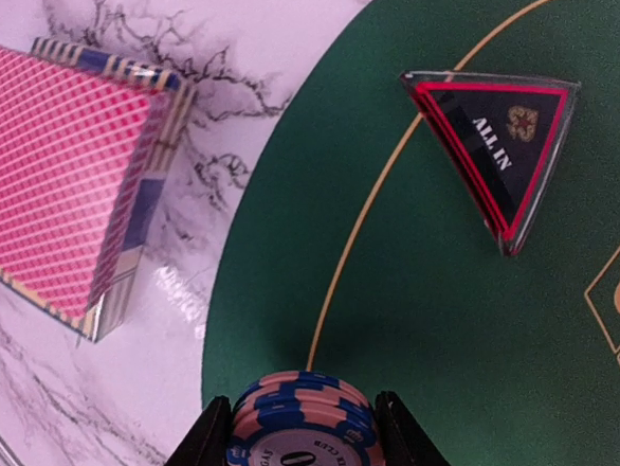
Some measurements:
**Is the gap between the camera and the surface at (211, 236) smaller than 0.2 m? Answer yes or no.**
yes

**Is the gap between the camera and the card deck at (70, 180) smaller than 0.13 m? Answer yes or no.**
yes

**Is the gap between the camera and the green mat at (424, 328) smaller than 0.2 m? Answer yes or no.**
yes

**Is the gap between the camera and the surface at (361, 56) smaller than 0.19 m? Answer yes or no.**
yes

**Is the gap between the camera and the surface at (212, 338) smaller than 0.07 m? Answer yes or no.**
no

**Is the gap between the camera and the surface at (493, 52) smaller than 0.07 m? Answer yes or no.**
no

